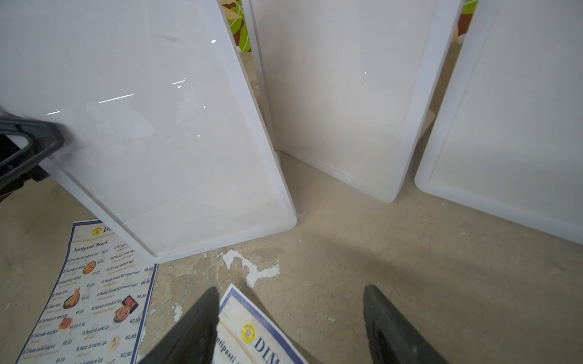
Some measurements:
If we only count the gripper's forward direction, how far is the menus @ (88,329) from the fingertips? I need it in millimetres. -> 57 millimetres
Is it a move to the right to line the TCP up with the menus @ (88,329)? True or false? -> false
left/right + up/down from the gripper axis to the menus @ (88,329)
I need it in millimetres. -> 203 millimetres to the left, 126 millimetres down
